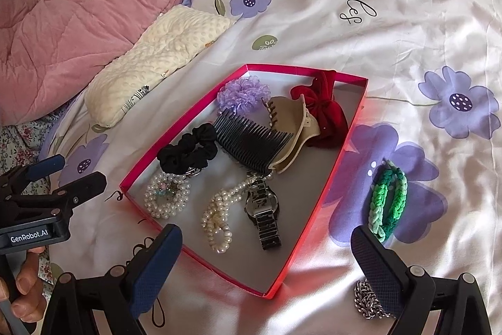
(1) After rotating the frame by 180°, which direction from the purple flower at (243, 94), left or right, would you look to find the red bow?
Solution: left
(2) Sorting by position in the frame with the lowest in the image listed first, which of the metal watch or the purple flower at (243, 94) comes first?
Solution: the metal watch
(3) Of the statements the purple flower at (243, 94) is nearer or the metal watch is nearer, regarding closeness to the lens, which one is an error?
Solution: the purple flower is nearer
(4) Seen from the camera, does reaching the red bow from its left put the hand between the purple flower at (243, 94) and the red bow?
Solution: yes
